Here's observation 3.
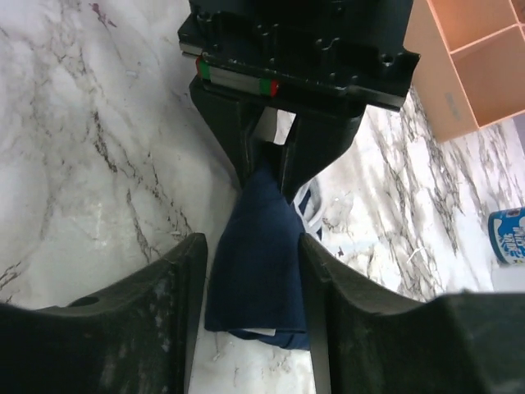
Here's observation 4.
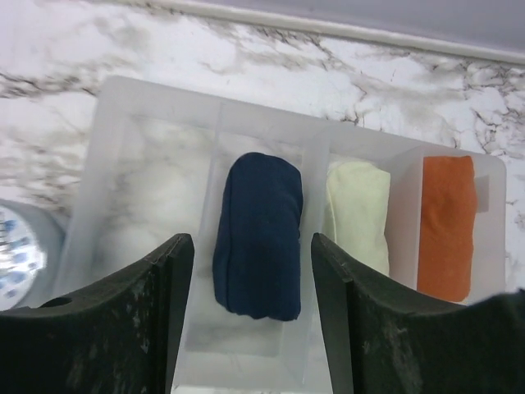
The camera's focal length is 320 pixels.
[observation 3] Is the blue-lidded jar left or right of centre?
Right.
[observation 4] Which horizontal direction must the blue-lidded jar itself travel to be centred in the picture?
Right.
